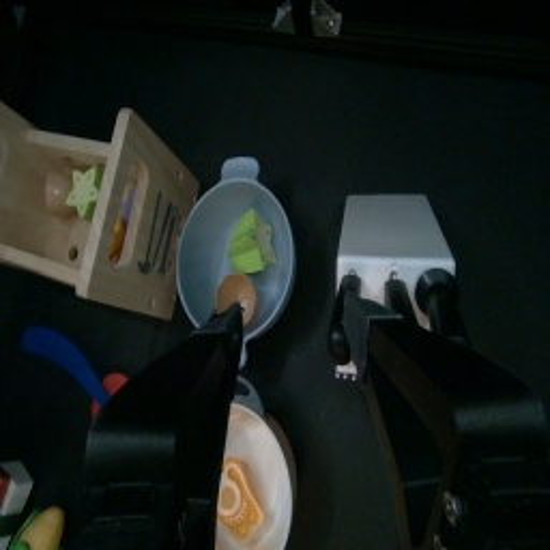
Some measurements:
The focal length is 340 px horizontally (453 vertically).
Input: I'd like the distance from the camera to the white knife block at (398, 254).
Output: 20.2 cm
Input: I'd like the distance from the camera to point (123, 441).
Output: 7.2 cm
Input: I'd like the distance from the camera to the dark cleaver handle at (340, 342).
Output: 16.3 cm
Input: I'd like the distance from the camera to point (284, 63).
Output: 36.5 cm
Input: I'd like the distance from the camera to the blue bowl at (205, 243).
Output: 32.1 cm
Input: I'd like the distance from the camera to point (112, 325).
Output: 37.9 cm
